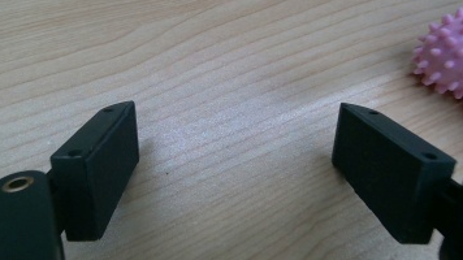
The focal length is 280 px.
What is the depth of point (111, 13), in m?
0.14
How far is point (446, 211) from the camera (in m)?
0.06
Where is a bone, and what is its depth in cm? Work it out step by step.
Location: (453, 56)
Edges: (448, 14), (448, 91)
Span in the image = 91 - 14 = 77 px
Real span ≈ 2.9 cm
Depth = focal length × real span / span in the image = 280 × 2.9 / 77 = 10.5 cm
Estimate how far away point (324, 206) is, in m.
0.10
